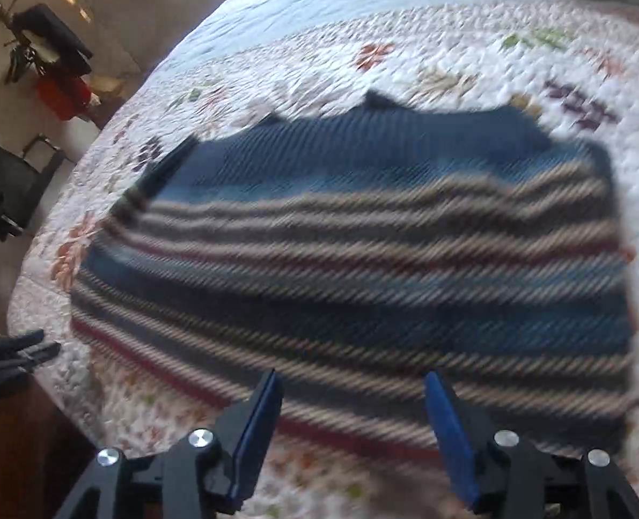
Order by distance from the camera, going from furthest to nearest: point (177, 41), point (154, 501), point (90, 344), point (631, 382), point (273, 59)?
1. point (177, 41)
2. point (273, 59)
3. point (90, 344)
4. point (631, 382)
5. point (154, 501)

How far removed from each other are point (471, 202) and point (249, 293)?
16.8cm

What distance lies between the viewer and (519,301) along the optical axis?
0.515 ft

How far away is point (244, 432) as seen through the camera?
0.264ft

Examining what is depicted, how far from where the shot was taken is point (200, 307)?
257 millimetres

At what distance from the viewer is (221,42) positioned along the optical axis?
0.782 meters

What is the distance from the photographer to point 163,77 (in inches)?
31.61

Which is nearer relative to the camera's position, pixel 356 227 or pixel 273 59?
pixel 356 227

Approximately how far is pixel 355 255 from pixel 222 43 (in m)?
0.893

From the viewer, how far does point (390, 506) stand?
0.147 metres

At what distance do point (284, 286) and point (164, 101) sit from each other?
655mm

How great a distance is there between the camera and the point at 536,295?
15.3 centimetres

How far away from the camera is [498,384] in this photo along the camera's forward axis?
5.91 inches

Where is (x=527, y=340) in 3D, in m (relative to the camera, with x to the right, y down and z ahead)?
(0.112, 0.042, 0.149)

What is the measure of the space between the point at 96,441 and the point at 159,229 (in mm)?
244

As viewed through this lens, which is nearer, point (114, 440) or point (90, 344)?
point (114, 440)

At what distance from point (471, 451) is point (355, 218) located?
0.592 ft

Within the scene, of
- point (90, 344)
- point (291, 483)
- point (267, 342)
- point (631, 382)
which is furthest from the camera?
point (90, 344)

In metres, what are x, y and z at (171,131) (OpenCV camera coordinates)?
(-0.262, -0.228, 0.506)

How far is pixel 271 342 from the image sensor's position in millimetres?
218

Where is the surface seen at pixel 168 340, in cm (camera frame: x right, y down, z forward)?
(-13.4, 6.7, 26.2)

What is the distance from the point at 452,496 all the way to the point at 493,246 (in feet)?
0.489

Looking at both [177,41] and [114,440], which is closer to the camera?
[114,440]
